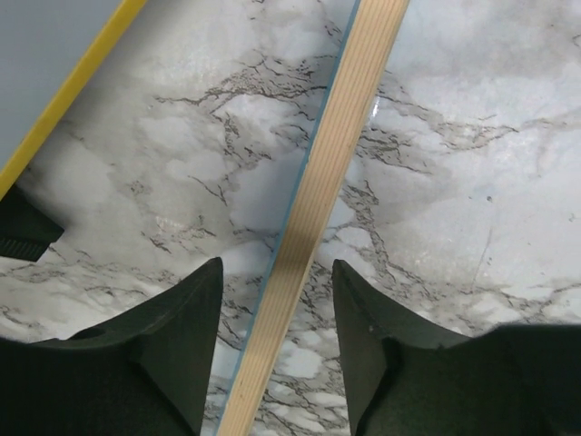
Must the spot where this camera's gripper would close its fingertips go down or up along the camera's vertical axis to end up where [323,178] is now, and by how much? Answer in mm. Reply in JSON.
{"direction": "up", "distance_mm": 36}

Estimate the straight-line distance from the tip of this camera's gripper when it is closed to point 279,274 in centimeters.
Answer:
1.1

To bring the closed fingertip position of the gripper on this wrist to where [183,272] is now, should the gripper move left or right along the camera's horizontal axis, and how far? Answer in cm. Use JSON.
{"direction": "left", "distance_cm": 4.9}

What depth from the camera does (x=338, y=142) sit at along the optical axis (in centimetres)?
13.8

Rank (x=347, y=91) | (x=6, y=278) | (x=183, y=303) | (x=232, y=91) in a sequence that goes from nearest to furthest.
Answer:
(x=183, y=303), (x=347, y=91), (x=232, y=91), (x=6, y=278)

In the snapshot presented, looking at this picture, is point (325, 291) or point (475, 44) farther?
point (325, 291)

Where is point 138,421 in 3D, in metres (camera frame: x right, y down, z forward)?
(-0.030, 0.039, 0.069)

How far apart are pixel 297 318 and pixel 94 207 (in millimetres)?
116

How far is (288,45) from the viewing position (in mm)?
146

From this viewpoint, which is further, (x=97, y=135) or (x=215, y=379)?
(x=215, y=379)

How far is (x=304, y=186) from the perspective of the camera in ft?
0.476

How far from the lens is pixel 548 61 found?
0.149 meters

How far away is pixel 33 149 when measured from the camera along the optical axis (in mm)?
136

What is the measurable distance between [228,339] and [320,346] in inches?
2.01

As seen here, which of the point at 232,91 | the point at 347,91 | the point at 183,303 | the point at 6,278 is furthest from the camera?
the point at 6,278

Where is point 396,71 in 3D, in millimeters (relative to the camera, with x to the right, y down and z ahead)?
(43, -64, 150)

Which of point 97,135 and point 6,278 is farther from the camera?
point 6,278

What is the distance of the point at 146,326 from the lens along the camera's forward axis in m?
0.080

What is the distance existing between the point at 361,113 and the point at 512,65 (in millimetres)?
73

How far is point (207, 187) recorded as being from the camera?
0.166 meters

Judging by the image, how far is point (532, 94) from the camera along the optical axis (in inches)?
6.03

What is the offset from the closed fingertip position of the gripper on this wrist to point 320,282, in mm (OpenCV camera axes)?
(20, 12, 35)

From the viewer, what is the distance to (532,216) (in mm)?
172

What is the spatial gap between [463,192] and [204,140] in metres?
0.123

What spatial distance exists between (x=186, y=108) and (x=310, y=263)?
0.285 ft

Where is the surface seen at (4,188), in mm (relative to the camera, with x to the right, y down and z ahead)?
(-116, -14, 142)

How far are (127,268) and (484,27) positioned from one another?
0.196m
